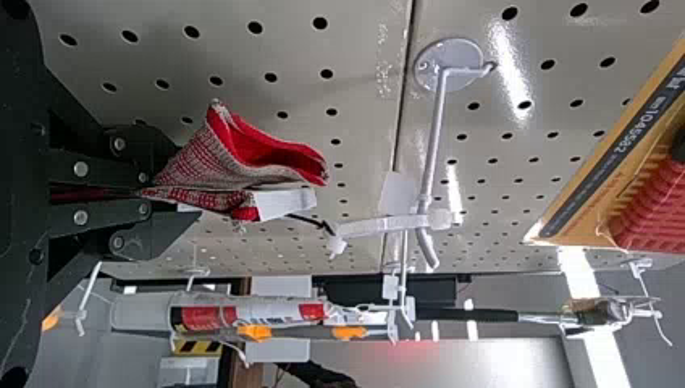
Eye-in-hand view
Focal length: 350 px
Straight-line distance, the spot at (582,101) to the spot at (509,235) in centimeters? 21.2 cm
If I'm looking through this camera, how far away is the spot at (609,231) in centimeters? 15.1 cm
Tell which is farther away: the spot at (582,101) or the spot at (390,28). the spot at (582,101)
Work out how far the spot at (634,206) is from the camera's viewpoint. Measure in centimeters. 13.5 cm
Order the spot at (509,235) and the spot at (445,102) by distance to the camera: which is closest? the spot at (445,102)
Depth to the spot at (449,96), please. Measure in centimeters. 19.1 cm
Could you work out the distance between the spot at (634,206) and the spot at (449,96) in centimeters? 9.8 cm
